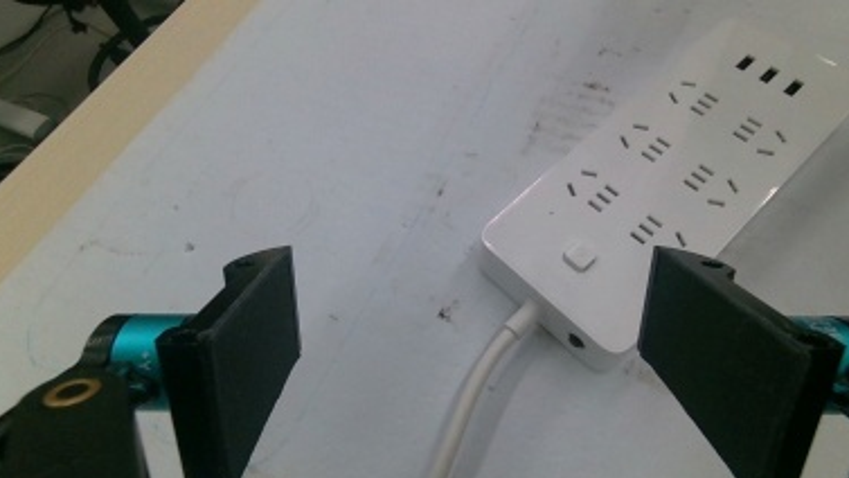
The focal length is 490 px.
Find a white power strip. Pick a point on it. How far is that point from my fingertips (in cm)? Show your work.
Where the fingertips would meet: at (467, 303), depth ≈ 11.4 cm
White power strip: at (665, 181), depth ≈ 24.3 cm
Forward = object depth - fingertip depth = 24.3 - 11.4 = 12.9 cm
Right of the fingertips ≈ 11.0 cm
Down from the fingertips ≈ -5.2 cm
Distance = √(forward² + right² + down²) = √(12.9² + 11.0² + (-5.2)²) = 17.7 cm
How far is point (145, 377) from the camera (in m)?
0.077
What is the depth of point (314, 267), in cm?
27.3
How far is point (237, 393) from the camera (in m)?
0.079
